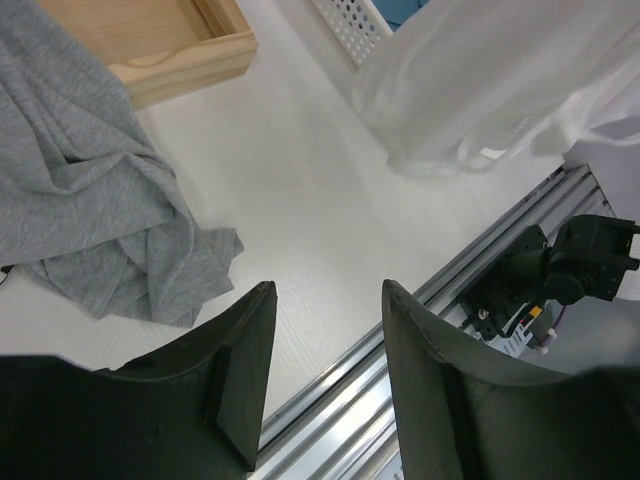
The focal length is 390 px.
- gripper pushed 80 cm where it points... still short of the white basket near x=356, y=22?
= no
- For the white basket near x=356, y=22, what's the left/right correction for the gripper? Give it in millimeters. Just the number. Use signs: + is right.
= +30
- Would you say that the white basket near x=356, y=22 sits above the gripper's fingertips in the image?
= yes
